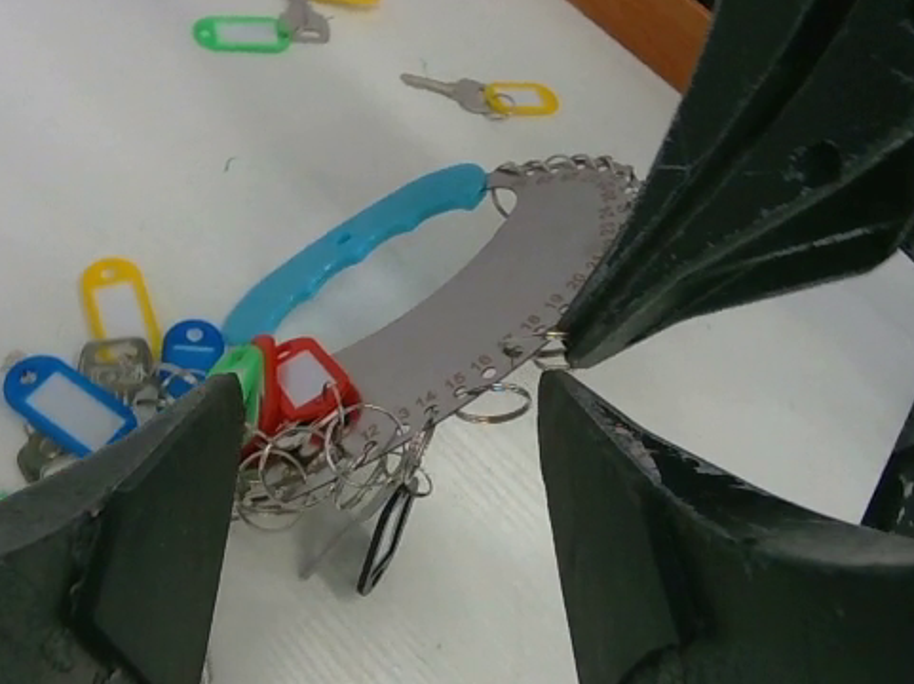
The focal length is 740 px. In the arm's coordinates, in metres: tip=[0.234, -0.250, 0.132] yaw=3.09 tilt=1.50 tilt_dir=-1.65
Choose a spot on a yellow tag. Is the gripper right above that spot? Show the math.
Yellow tag: pixel (114, 297)
Going straight down, the gripper lands at: (280, 553)
Error right in the picture ~ -0.069 m
Error up in the picture ~ 0.087 m
Picture right, in the arm's axes = (cos(yaw), sin(yaw)) = (cos(3.09), sin(3.09)) = (-0.999, 0.052)
Picture up, in the arm's axes = (-sin(yaw), cos(yaw)) = (-0.052, -0.999)
Move = error right * picture right + error up * picture up = -0.069 * (-0.999, 0.052) + 0.087 * (-0.052, -0.999) = (0.064, -0.091) m
Goal = tip + move = (0.234, -0.250) + (0.064, -0.091) = (0.298, -0.341) m
Distance to move = sqrt(0.064**2 + (-0.091)**2) = 0.111 m
Lined up (within 0.02 m)? 0.111 >= 0.02, so no
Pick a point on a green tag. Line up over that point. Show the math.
Green tag: pixel (221, 35)
Going straight down, the gripper lands at: (280, 553)
Error right in the picture ~ -0.052 m
Error up in the picture ~ 0.243 m
Picture right, in the arm's axes = (cos(yaw), sin(yaw)) = (cos(3.09), sin(3.09)) = (-0.999, 0.052)
Picture up, in the arm's axes = (-sin(yaw), cos(yaw)) = (-0.052, -0.999)
Move = error right * picture right + error up * picture up = -0.052 * (-0.999, 0.052) + 0.243 * (-0.052, -0.999) = (0.039, -0.245) m
Goal = tip + move = (0.234, -0.250) + (0.039, -0.245) = (0.273, -0.495) m
Distance to move = sqrt(0.039**2 + (-0.245)**2) = 0.248 m
Lined up before moving (within 0.02 m)? 0.248 >= 0.02, so no
